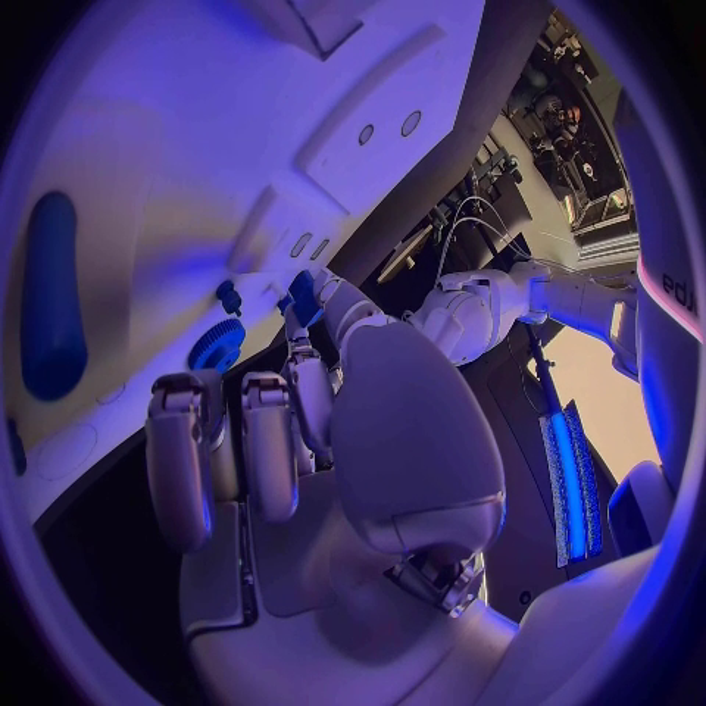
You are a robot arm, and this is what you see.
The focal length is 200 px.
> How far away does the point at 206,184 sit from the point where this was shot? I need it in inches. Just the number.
2.4
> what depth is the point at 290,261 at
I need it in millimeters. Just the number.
163
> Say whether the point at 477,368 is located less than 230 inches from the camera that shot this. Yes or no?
Yes
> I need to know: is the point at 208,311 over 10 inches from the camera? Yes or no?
No
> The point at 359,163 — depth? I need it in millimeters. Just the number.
120
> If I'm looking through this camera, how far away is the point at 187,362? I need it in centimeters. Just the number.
14.7
